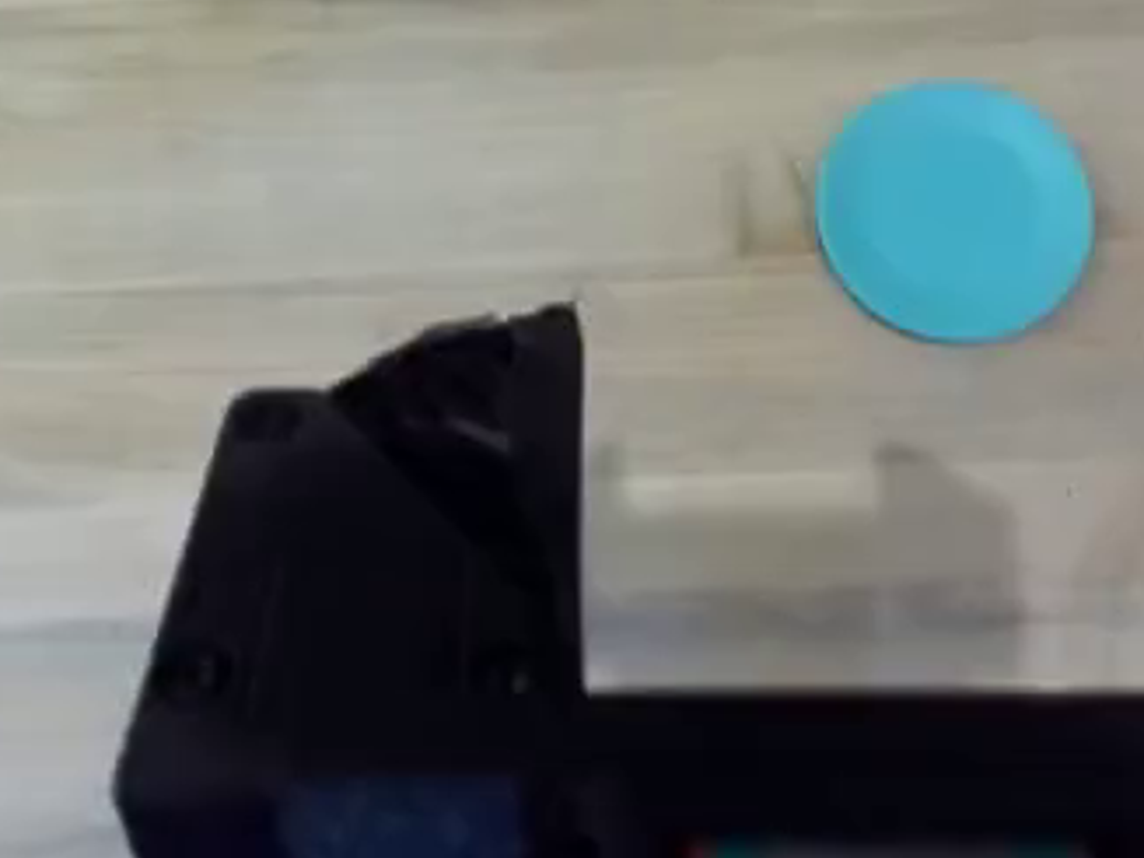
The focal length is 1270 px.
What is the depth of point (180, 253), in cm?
55.5
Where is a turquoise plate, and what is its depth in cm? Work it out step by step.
Position in the image: (956, 211)
Opposite edges: (816, 211), (1093, 211)
Size in pixels = 1093 − 816 = 277 px
Actual size ≈ 11.4 cm
Distance from the camera = focal length × actual size ÷ size in pixels = 1270 × 11.4 ÷ 277 = 52.3 cm
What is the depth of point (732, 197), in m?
0.55
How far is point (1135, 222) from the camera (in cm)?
53.9
